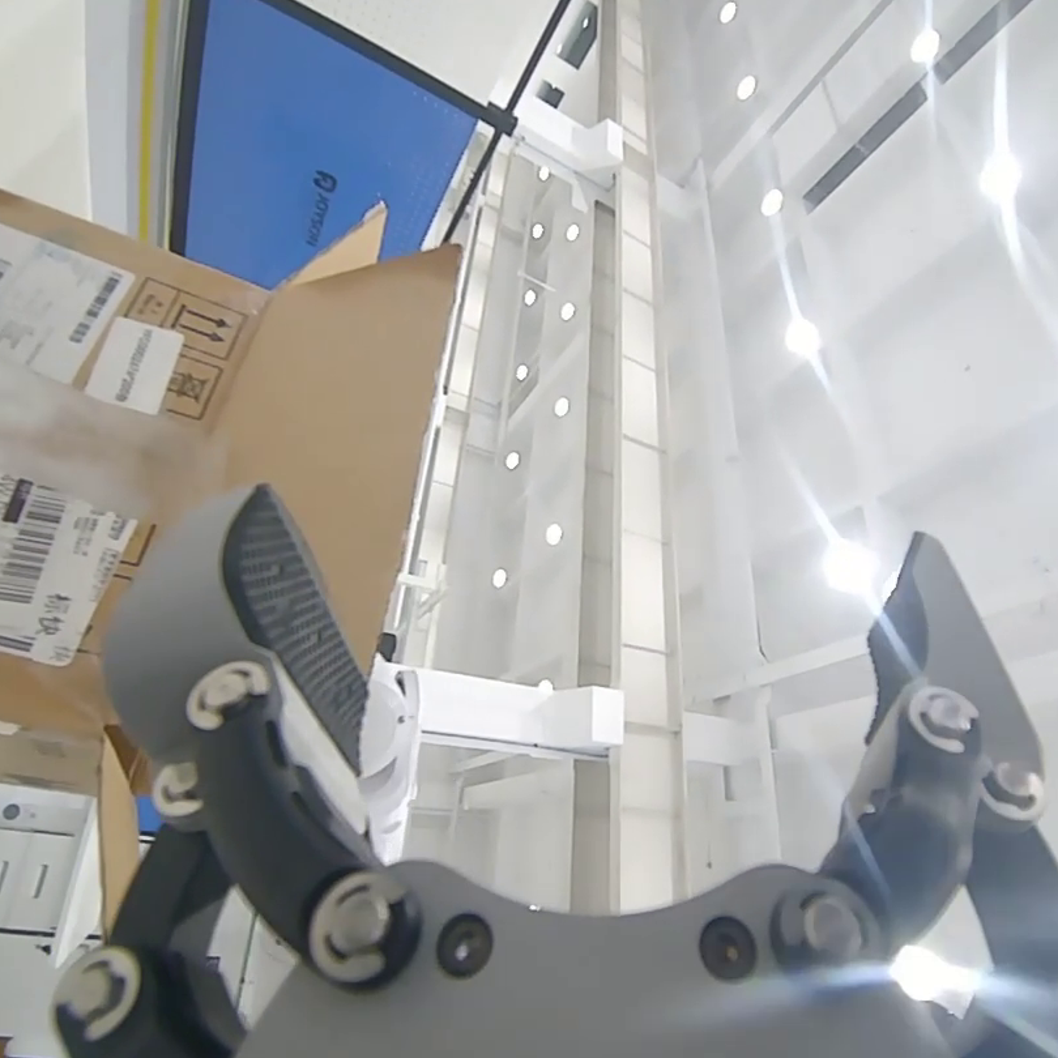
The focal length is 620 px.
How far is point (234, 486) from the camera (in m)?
0.262
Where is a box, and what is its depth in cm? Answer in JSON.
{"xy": [308, 384], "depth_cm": 28.1}
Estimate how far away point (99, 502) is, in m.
0.247
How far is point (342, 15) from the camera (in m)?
1.928
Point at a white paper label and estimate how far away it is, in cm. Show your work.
Pixel: (135, 365)
Edge pixels: (101, 350), (170, 376)
Apparent span = sqrt((170 - 101)^2 + (376 - 350)^2) = 74 px
True span ≈ 3.1 cm
Distance = focal length * true span / apparent span = 620 * 3.1 / 74 = 26.0 cm
